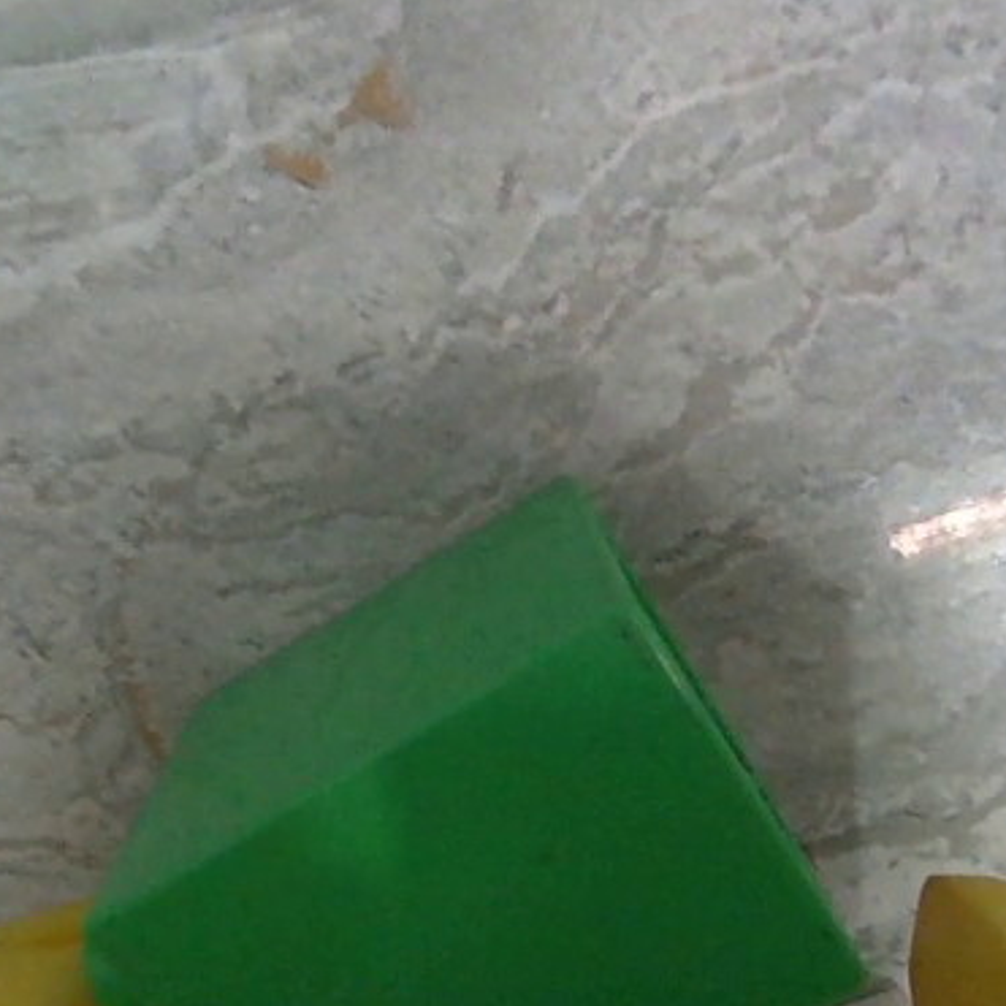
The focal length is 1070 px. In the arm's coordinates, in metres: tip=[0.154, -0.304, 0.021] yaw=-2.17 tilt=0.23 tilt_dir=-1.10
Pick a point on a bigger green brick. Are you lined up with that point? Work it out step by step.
Bigger green brick: at (459, 888)
Going straight down, the gripper lands at: (556, 939)
Gap right in the picture ~ -0.009 m
Gap up in the picture ~ 0.019 m
Picture right, in the arm's axes = (cos(yaw), sin(yaw)) = (cos(-2.17), sin(-2.17)) = (-0.564, -0.826)
Picture up, in the arm's axes = (-sin(yaw), cos(yaw)) = (0.826, -0.564)
Move = gap right * picture right + gap up * picture up = -0.009 * (-0.564, -0.826) + 0.019 * (0.826, -0.564) = (0.021, -0.003) m
Goal = tip + move = (0.154, -0.304) + (0.021, -0.003) = (0.175, -0.307) m
Length of the move = sqrt(0.021**2 + (-0.003)**2) = 0.021 m
Lined up (within 0.02 m)? 0.021 >= 0.02, so no
